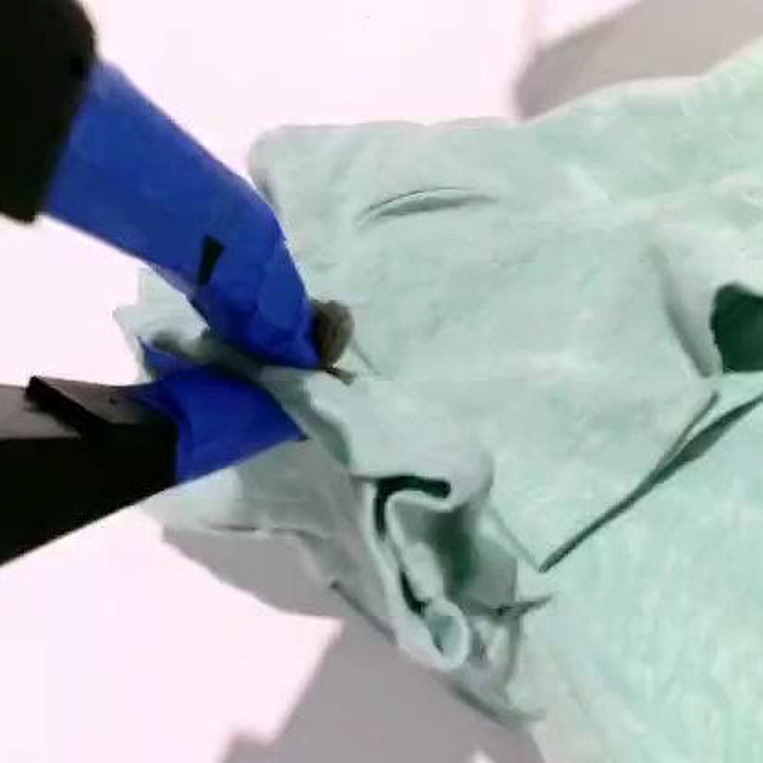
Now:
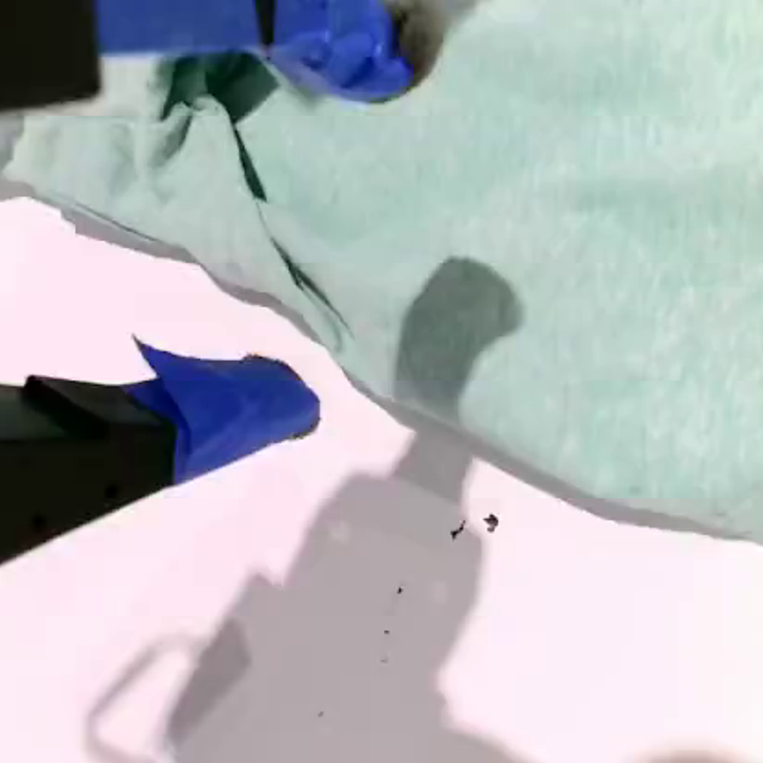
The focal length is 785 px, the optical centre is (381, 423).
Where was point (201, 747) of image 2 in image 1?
out of view
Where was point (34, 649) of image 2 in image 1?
out of view
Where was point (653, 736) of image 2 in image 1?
out of view
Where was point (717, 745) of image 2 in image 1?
out of view
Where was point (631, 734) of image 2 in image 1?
out of view
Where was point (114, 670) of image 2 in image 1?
out of view
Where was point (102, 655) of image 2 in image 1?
out of view
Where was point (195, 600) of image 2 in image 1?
out of view
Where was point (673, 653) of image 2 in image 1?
out of view
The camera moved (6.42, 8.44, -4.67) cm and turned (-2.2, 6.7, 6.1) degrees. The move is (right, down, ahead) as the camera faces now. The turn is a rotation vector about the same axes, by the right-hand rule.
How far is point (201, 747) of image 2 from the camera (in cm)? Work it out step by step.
In image 1: out of view, so can't triangulate
Estimated depth: about 16.3 cm
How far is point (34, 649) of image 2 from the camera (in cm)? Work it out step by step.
In image 1: out of view, so can't triangulate
Estimated depth: about 19.0 cm
